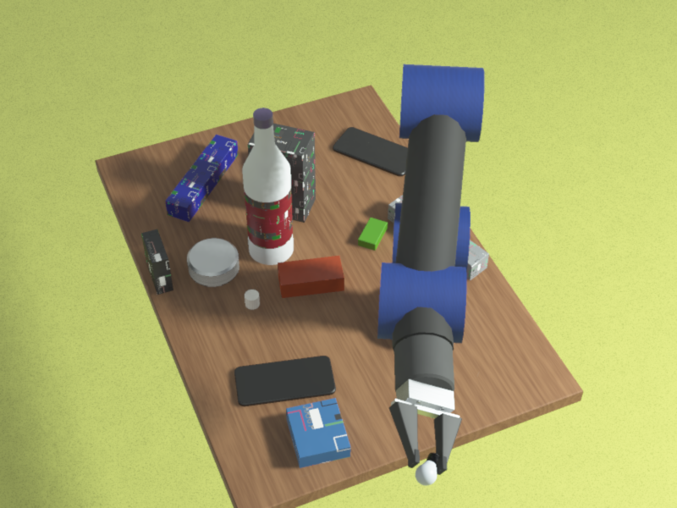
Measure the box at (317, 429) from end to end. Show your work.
True span ≈ 9.1 cm
Edge pixels: (311, 403), (324, 461)
Apparent span = √((324 − 311)² + (461 − 403)²) = 59 px
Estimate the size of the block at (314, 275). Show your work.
True span ≈ 10.4 cm
Edge pixels: (279, 280), (342, 272)
Apparent span = √((342 − 279)² + (280 − 272)²) = 64 px
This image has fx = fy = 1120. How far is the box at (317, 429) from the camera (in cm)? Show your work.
Distance = focal length × true span ÷ apparent span = 1120 × 9.1 ÷ 59 = 172.7 cm
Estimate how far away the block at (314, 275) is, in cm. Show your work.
Distance = focal length × true span ÷ apparent span = 1120 × 10.4 ÷ 64 = 182.0 cm
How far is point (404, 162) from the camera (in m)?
2.049
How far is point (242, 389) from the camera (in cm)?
171.1
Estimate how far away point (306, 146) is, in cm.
185.5
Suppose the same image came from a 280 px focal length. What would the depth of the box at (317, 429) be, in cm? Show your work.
Distance = focal length × true span ÷ apparent span = 280 × 9.1 ÷ 59 = 43.2 cm
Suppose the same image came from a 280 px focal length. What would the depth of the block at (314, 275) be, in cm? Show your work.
Distance = focal length × true span ÷ apparent span = 280 × 10.4 ÷ 64 = 45.5 cm
